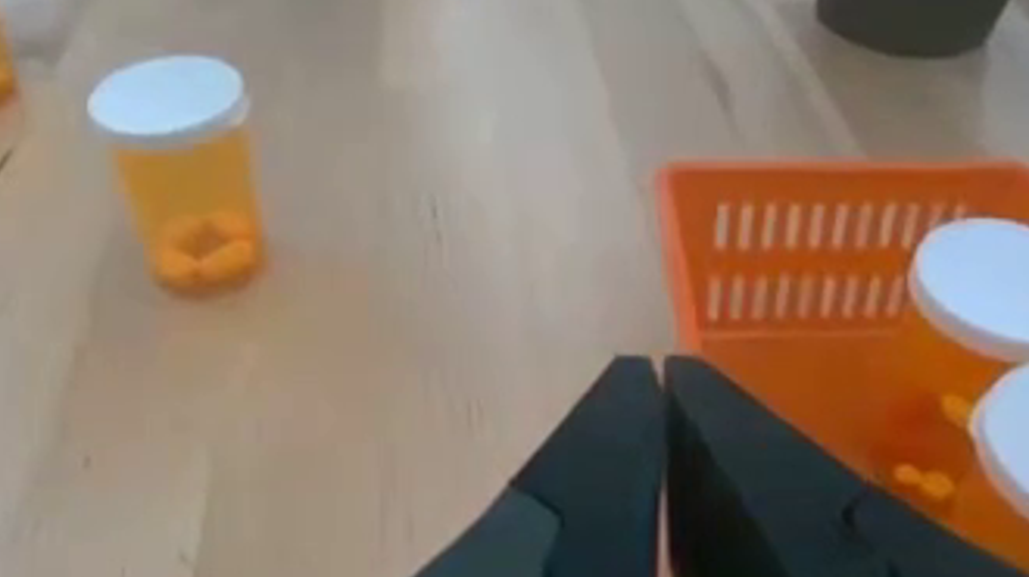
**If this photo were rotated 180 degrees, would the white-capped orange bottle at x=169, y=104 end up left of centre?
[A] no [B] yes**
A

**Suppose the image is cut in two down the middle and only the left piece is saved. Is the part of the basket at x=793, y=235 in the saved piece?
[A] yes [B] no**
B

